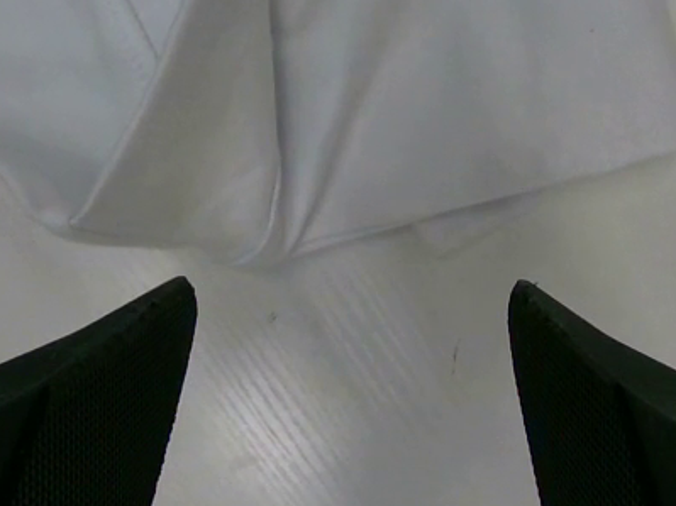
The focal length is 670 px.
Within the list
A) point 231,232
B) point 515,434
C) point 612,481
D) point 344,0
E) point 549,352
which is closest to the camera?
point 612,481

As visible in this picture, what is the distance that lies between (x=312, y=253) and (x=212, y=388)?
67mm

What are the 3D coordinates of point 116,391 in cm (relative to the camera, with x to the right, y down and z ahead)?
(-3.5, 2.2, 10.8)

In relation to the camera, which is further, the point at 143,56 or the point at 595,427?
the point at 143,56

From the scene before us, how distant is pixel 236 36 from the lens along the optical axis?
21.1cm

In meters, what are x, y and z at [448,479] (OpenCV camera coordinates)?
(0.046, 0.094, 0.280)

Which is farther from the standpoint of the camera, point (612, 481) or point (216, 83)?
point (216, 83)

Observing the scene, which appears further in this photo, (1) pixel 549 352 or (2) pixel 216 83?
(2) pixel 216 83

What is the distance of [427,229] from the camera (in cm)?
23.9

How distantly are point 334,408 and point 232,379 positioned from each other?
0.041 metres

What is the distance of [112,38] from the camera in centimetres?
21.2

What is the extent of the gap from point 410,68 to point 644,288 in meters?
0.125

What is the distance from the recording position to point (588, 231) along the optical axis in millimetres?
241

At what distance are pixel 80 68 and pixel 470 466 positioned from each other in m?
0.212

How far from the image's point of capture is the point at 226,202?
227mm

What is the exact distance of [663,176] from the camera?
0.234 meters

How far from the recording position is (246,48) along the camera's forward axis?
8.37 inches

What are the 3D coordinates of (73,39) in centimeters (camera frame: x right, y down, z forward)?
(-8.4, -6.8, 21.1)

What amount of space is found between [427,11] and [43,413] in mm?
171

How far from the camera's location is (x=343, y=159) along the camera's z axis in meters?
0.228

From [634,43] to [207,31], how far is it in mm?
140

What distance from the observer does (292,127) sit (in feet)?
0.734

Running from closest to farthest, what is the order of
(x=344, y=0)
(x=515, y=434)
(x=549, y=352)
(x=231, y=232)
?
(x=549, y=352), (x=344, y=0), (x=231, y=232), (x=515, y=434)
